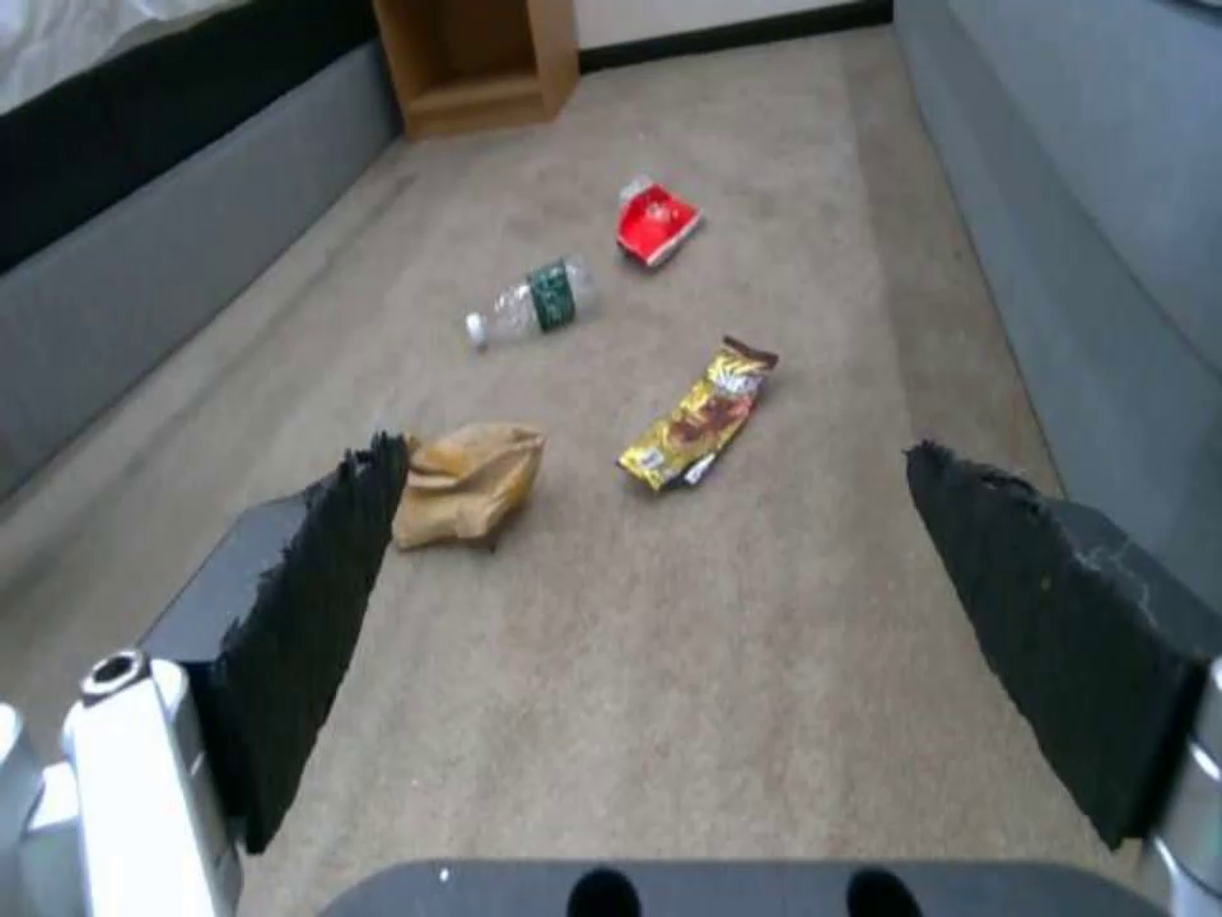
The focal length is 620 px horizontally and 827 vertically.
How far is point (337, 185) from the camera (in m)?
1.43
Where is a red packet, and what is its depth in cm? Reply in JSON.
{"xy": [656, 223], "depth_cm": 95.2}
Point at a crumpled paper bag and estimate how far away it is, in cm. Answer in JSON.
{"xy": [465, 483], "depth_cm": 62.0}
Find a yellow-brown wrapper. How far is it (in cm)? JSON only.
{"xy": [702, 414], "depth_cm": 68.4}
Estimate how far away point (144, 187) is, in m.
1.02
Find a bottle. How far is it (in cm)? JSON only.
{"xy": [533, 303], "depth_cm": 85.7}
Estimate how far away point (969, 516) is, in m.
0.11
